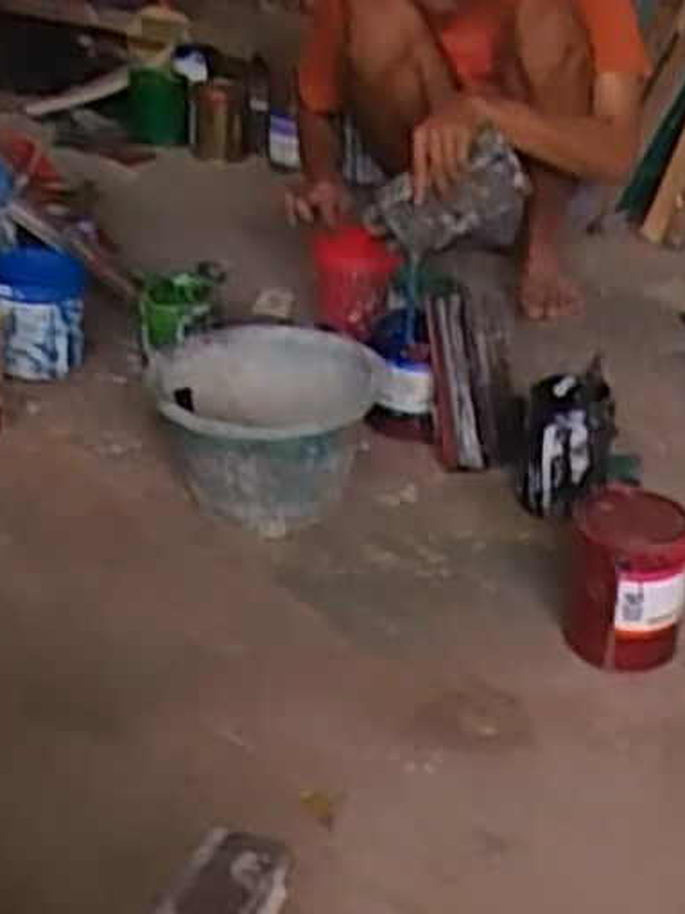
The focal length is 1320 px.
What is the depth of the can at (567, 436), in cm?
145.6
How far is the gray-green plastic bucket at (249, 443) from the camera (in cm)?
137.0
